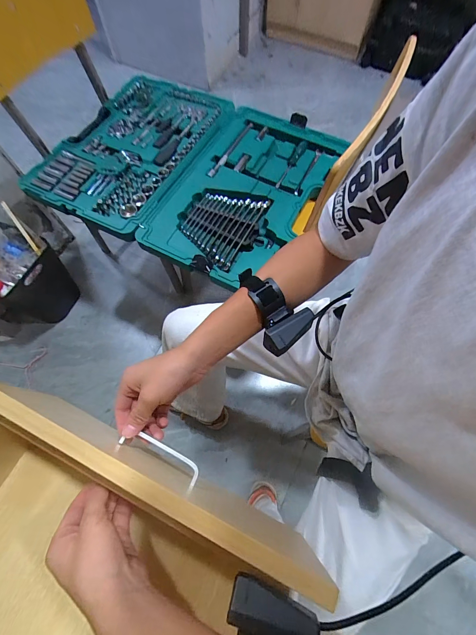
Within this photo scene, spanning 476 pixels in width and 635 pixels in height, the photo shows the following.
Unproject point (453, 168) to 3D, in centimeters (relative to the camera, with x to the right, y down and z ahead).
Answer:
(14.5, -10.0, 19.7)

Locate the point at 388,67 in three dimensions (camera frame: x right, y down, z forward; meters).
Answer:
(0.796, -1.320, 1.549)

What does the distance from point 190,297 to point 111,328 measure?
1.025ft

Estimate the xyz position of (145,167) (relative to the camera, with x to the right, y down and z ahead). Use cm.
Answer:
(-25.1, -40.6, 79.4)

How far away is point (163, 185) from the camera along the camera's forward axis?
0.75 meters

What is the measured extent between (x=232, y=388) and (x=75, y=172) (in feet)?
2.56

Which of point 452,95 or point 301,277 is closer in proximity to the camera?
point 452,95

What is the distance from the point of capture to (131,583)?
249 mm

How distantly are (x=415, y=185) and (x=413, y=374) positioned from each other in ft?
0.48

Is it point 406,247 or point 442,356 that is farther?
point 406,247

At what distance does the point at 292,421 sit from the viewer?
0.95 m

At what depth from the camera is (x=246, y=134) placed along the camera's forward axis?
818 mm

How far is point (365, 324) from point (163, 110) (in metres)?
0.89

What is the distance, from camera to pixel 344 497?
456 millimetres

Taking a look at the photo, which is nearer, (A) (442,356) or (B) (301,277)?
(A) (442,356)

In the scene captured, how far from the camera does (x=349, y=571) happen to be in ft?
1.33

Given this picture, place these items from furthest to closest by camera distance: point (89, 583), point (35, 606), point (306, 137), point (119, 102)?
point (119, 102) → point (306, 137) → point (35, 606) → point (89, 583)

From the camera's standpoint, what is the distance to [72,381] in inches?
39.65

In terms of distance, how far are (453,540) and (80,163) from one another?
3.306 feet

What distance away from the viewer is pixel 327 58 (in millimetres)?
1483

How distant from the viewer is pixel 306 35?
153.0cm

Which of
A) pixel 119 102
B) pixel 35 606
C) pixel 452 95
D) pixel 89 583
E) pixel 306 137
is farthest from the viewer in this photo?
pixel 119 102

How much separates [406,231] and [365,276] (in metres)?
0.06
